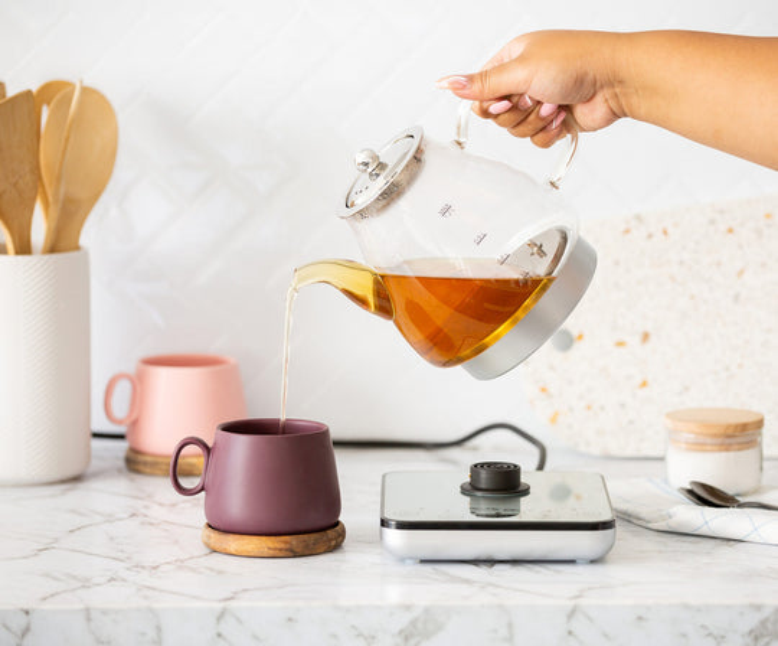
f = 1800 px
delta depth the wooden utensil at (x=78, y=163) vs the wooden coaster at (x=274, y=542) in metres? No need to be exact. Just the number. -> 0.2
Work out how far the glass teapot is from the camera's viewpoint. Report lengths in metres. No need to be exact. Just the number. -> 1.2
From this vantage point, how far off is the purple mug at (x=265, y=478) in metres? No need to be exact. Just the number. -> 1.3
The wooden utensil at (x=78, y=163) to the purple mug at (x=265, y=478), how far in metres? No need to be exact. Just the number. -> 0.4
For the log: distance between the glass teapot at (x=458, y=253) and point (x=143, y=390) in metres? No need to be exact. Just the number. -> 0.4
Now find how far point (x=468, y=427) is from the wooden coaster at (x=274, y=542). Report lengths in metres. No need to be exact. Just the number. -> 0.4
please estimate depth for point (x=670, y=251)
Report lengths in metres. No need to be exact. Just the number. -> 1.6
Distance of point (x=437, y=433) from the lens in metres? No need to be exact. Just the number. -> 1.7
